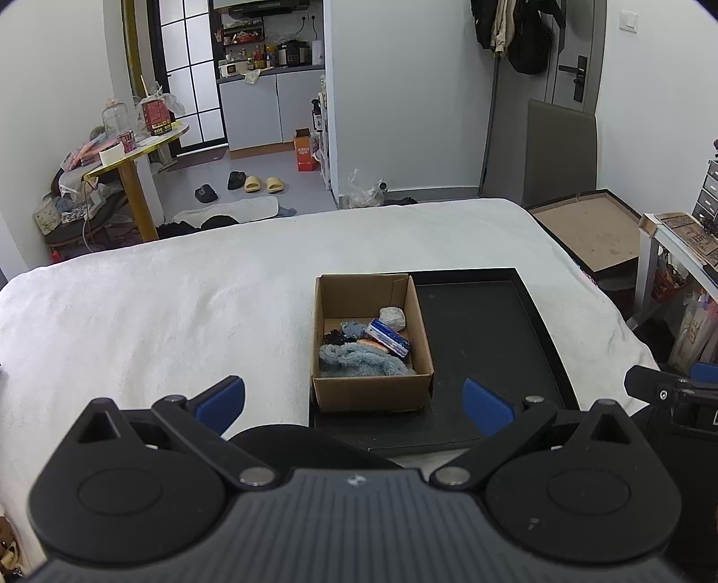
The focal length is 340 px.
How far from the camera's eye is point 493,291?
0.630 metres

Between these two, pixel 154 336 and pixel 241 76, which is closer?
pixel 154 336

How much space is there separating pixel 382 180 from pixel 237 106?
1530 millimetres

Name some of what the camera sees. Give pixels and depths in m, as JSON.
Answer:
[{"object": "white bed", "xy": [157, 314], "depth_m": 0.622}, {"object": "leaning board", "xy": [584, 229], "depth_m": 0.815}, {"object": "cluttered round table", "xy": [141, 150], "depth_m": 0.818}, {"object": "brown cardboard box", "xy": [373, 390], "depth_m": 0.400}, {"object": "fluffy blue-grey cloth", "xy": [359, 364], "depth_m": 0.423}, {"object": "black tray", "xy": [489, 332], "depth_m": 0.554}]

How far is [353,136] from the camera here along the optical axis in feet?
5.265

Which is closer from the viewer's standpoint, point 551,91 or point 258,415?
point 258,415

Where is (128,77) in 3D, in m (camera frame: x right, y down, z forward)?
(-1.214, -1.183, 1.169)

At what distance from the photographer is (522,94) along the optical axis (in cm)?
128.6

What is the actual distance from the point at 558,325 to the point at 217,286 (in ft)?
2.321

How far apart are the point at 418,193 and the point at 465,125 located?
1.655 ft

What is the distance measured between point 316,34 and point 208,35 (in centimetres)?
100.6

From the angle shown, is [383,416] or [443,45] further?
[443,45]

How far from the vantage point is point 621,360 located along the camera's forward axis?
0.472 meters

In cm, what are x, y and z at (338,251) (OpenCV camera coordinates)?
(-3.8, -10.7, 76.3)

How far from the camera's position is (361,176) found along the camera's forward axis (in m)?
1.691

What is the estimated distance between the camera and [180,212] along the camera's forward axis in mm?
1901

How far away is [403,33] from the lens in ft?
4.108

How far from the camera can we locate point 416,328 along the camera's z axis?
48.1 cm
